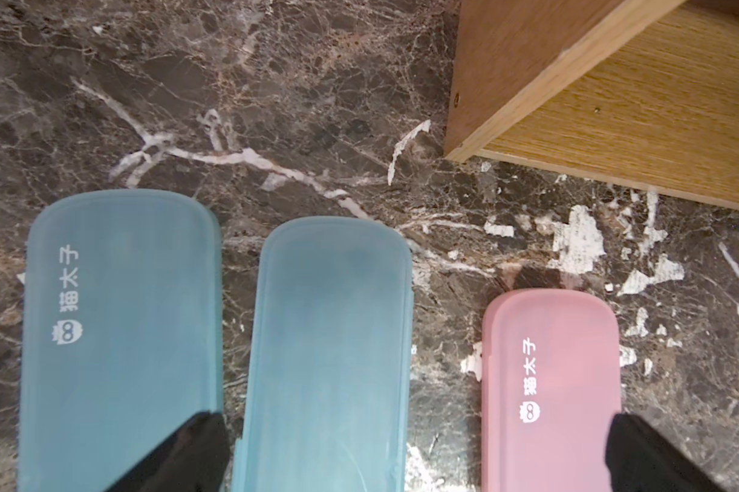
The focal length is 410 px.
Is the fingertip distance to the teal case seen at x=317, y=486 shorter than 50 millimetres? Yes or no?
no
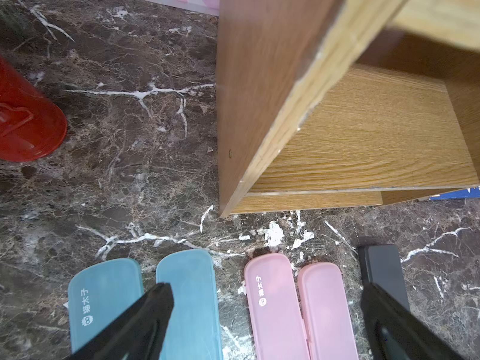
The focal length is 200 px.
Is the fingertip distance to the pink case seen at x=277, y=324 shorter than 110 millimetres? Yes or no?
no
